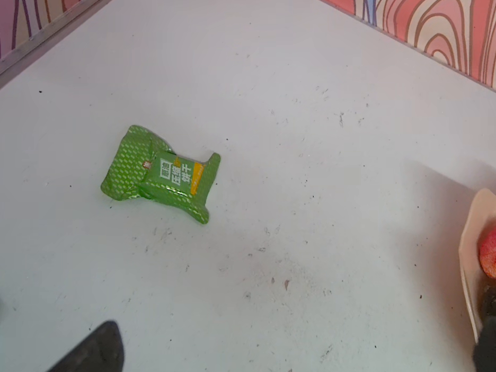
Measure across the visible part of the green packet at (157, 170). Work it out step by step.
True size ≈ 8.7 cm
Edge pixels: (113, 159), (211, 185)
Apparent size = √((211 − 113)² + (185 − 159)²) = 101 px
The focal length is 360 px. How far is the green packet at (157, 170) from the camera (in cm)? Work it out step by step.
Depth = focal length × true size ÷ apparent size = 360 × 8.7 ÷ 101 = 31.0 cm
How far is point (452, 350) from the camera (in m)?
0.321
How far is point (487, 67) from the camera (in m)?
0.603
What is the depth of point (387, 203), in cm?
39.0
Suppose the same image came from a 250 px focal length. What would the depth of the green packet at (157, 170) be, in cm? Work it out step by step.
Depth = focal length × true size ÷ apparent size = 250 × 8.7 ÷ 101 = 21.5 cm
